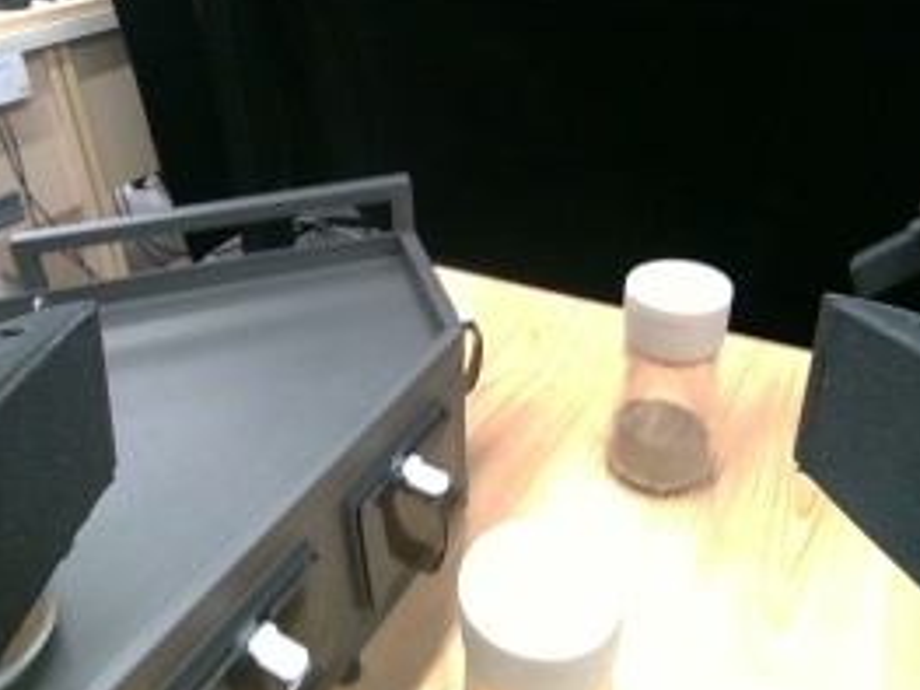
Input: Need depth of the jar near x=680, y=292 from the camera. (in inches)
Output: 15.5 in
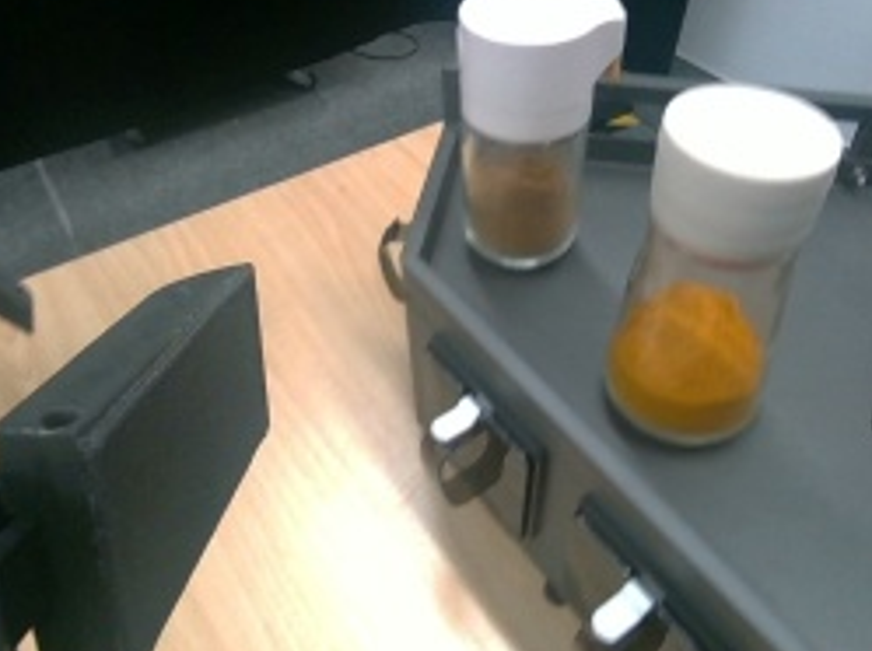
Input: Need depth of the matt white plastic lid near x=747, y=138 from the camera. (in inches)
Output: 9.3 in
